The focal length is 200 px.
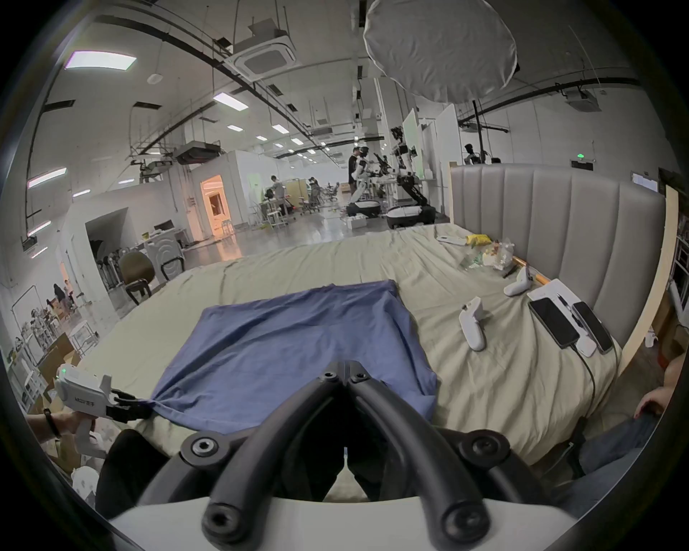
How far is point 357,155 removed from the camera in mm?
3822

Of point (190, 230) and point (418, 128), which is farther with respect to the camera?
point (190, 230)

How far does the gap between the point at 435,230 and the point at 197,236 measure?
8.353m

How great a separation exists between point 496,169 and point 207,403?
45.36 inches

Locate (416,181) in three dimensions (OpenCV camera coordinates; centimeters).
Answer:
(105.2, -137.3, 265.6)

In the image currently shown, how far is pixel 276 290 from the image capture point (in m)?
0.704

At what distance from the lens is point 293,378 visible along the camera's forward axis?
0.350 metres

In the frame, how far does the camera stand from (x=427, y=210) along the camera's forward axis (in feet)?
8.500

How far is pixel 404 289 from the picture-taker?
1.878 ft

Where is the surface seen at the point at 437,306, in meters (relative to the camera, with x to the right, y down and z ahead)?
(0.231, 0.078, 0.472)

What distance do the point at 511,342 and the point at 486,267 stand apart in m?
0.347

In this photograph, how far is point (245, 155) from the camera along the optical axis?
629.5 cm

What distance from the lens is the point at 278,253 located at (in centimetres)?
113.8

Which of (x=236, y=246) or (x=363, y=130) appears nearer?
(x=236, y=246)

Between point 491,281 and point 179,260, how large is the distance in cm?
232.5

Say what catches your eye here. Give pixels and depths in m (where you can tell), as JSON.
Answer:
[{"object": "padded headboard", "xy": [558, 225]}, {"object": "shirt", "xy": [298, 343], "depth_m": 0.441}]

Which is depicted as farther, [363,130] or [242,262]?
[363,130]

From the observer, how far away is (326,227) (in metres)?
4.216
